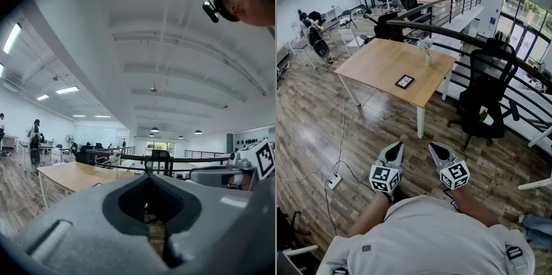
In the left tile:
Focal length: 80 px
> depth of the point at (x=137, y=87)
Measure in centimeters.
I'd estimate 342.2 cm.
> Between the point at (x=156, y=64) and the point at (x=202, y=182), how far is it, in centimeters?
I get 311.7 cm.
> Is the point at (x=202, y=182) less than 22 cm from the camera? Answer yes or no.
yes
